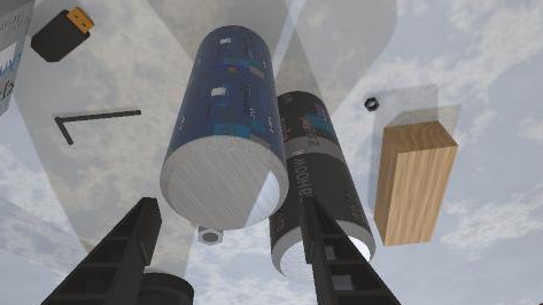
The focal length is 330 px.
Is the plug at (x=62, y=34) set back farther from the camera than the hex key at (x=90, y=117)?
Answer: Nope.
depth of the block at (x=412, y=181)
(in centimetres)
Answer: About 27.7 centimetres.
how far apart the plug at (x=62, y=34) and the nut at (x=371, y=101)
(in centimetres)
Answer: About 22.3 centimetres.
The can at (x=227, y=137) vs the nut at (x=371, y=101): is the first one farther from the camera?
Answer: Nope.
